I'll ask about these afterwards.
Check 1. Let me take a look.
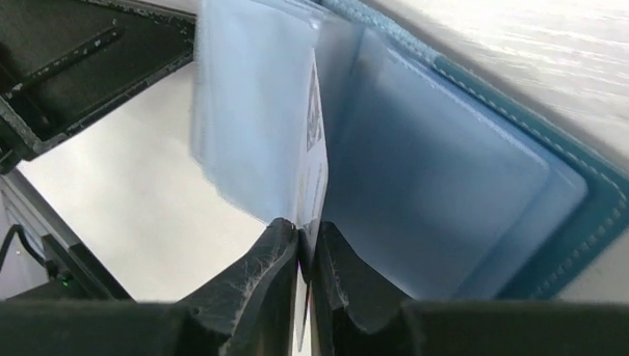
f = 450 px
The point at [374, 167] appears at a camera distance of 15.4 cm.
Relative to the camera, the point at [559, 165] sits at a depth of 11.1 cm.
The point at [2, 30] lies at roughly 15.8 cm from the camera.
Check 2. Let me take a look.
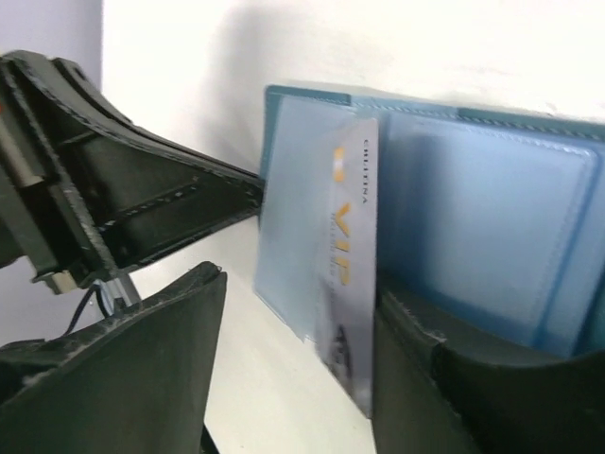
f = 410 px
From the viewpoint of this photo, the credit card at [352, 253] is 12.9 cm away.
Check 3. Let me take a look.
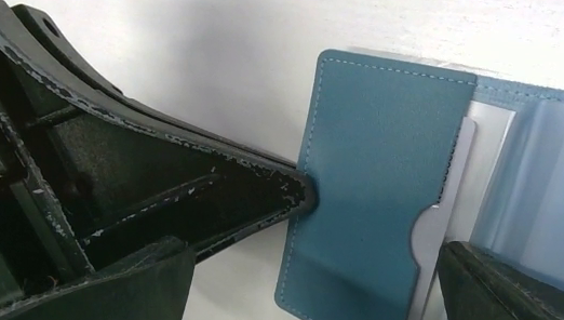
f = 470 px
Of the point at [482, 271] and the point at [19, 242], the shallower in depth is the point at [482, 271].
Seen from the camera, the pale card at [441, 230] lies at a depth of 14.8 cm.
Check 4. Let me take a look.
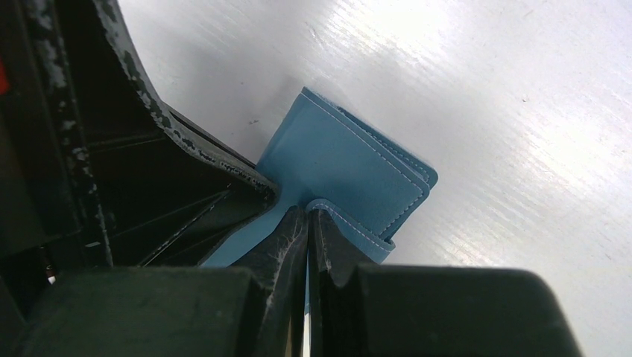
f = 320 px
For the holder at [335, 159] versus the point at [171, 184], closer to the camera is the point at [171, 184].
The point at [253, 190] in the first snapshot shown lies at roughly 19.9 cm from the camera.
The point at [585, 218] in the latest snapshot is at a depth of 15.1 cm.
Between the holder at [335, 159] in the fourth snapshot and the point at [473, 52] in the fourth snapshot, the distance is 7.5 cm.
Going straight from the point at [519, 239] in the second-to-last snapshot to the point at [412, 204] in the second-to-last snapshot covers 3.6 cm.
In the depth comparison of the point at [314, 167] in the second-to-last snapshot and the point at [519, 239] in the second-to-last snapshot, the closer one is the point at [519, 239] in the second-to-last snapshot.
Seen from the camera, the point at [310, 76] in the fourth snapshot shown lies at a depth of 15.0 cm.
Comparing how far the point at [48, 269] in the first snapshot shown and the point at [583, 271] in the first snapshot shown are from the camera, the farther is the point at [48, 269] in the first snapshot shown.
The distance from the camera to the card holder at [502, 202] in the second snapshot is 10.8 cm.
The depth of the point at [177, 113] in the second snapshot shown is 31.1 cm.
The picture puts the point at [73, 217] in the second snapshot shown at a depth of 17.1 cm.
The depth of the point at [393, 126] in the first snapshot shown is 14.4 cm.
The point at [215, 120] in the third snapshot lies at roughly 22.2 cm from the camera.
